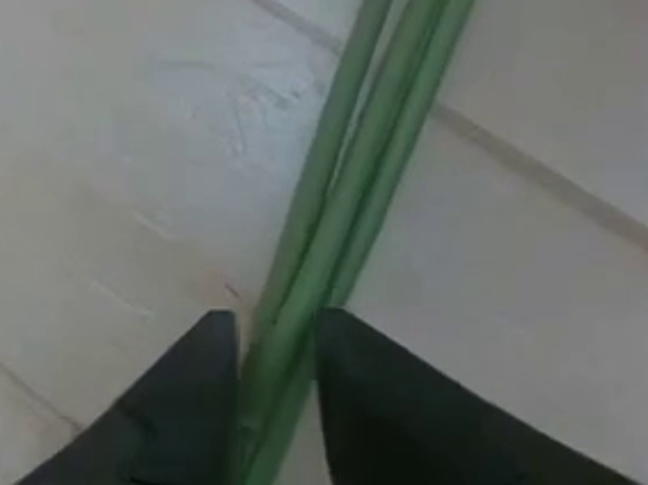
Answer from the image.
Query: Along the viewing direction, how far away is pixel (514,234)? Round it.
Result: 13 cm.
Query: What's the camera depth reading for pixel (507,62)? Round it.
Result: 13 cm.
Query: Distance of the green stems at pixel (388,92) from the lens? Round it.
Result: 13 cm.
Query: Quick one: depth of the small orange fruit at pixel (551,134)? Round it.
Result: This photo doesn't show any small orange fruit.
